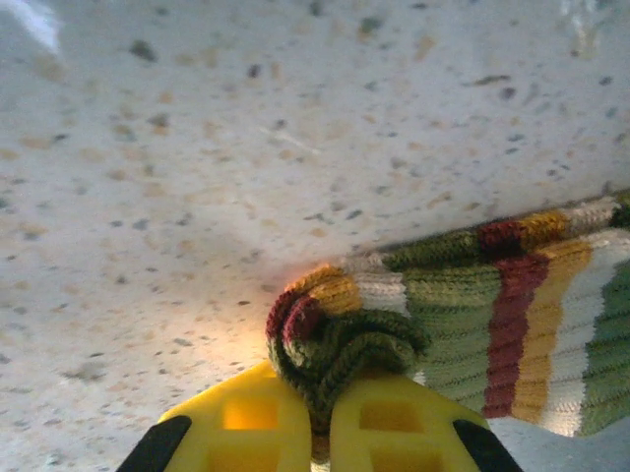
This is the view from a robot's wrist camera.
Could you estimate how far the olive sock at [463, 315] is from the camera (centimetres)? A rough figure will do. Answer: 9
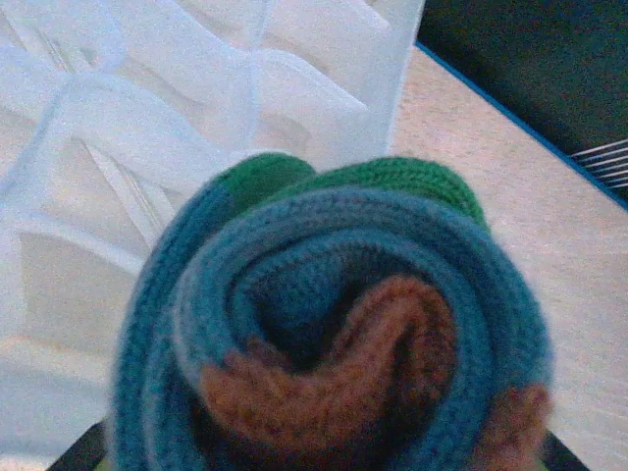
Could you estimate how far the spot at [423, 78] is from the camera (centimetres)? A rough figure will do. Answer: 39
